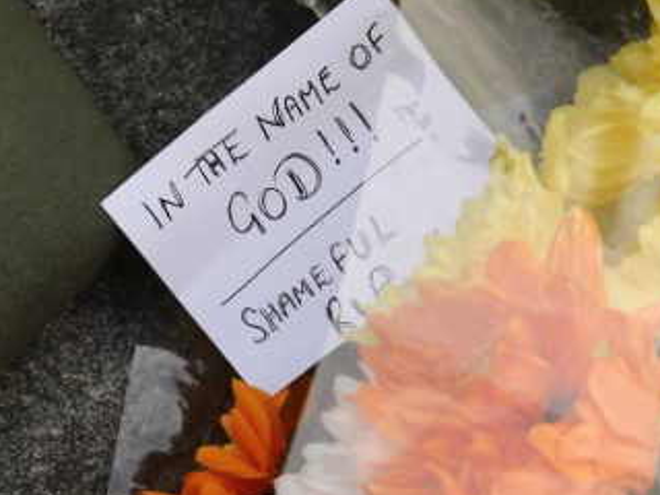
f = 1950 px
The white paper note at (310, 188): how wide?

~12.0 centimeters

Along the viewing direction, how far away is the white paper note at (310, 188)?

~66.9 centimeters

